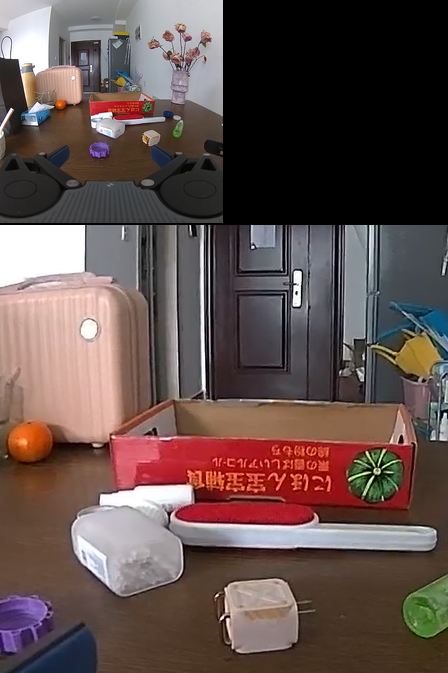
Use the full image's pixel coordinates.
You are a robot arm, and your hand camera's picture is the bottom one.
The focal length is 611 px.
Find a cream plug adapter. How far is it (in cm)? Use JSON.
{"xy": [261, 614], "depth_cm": 37.2}
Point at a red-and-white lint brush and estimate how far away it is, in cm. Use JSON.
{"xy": [303, 529], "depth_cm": 51.4}
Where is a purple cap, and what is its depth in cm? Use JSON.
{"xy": [13, 622], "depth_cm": 38.2}
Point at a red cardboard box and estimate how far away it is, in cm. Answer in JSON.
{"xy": [261, 472], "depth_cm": 63.1}
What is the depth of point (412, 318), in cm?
276.7
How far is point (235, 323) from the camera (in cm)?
503.6
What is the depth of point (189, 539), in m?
0.52
